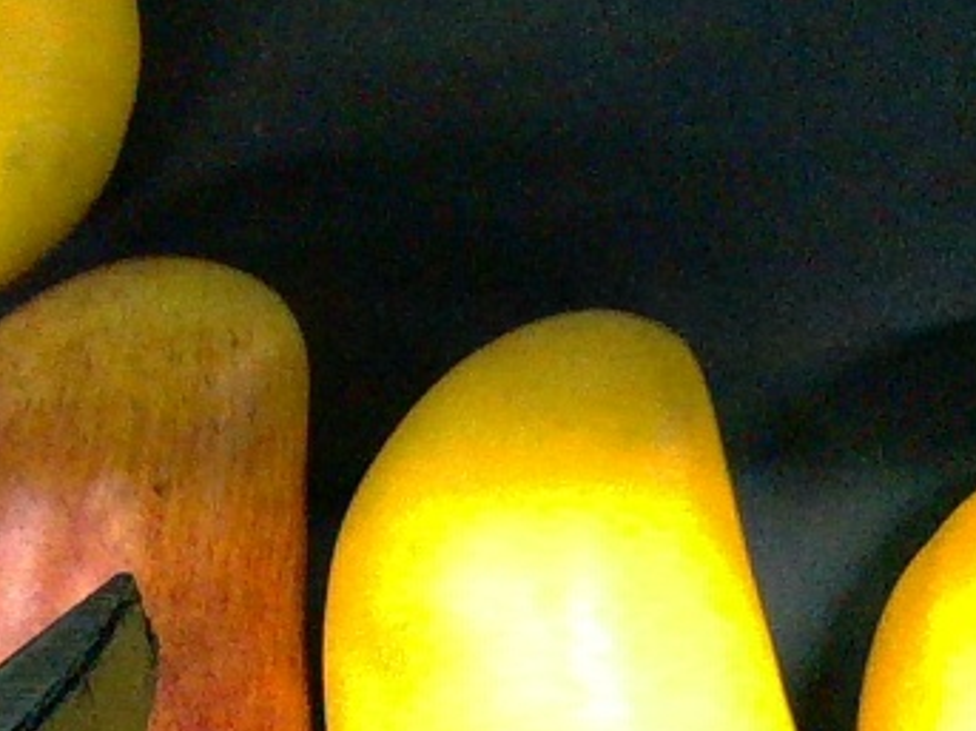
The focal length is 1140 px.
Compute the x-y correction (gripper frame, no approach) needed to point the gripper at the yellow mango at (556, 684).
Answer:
Left 0.1 inches / down 1.2 inches
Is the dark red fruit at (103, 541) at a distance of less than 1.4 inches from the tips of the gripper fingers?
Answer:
Nope
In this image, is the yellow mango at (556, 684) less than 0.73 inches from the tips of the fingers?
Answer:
Nope
